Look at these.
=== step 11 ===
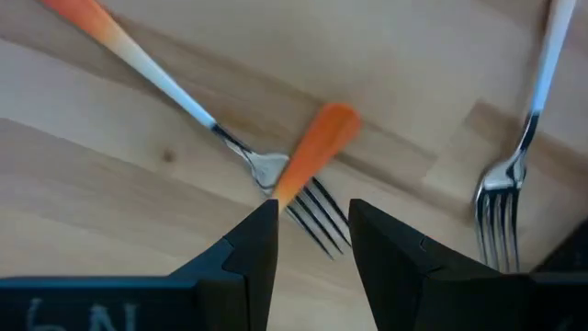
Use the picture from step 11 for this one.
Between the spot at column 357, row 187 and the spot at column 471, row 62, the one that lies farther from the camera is the spot at column 357, row 187.
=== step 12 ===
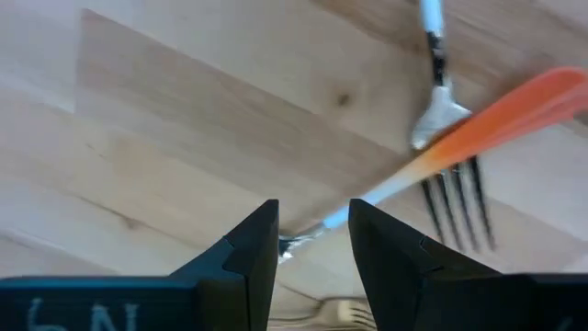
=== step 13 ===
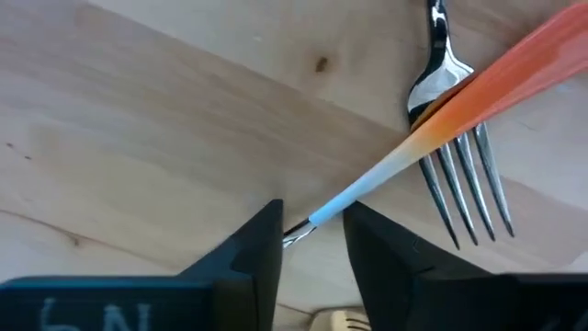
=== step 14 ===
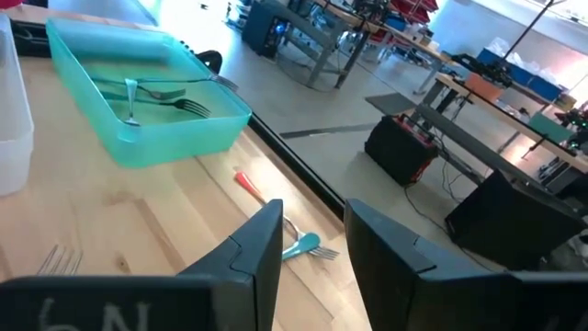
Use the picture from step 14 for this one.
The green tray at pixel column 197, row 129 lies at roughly 37.2 centimetres from the camera.
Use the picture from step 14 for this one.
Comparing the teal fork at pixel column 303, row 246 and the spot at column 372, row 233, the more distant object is the teal fork at pixel column 303, row 246.
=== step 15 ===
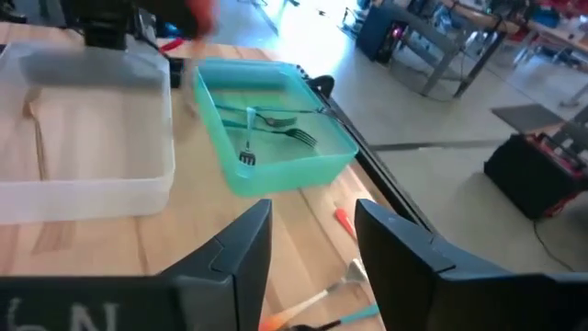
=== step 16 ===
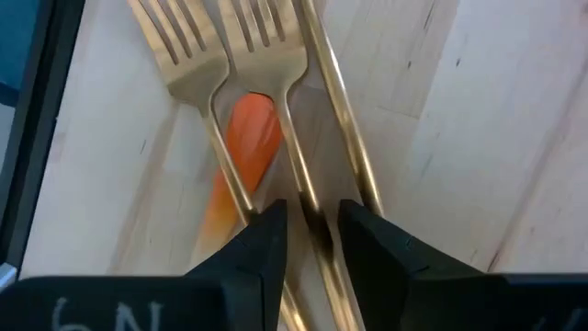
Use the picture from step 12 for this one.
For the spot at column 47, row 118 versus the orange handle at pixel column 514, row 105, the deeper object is the spot at column 47, row 118.
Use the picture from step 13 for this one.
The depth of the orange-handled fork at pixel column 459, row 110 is 8.2 centimetres.
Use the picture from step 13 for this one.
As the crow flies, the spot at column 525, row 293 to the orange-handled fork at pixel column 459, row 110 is 5.7 centimetres.
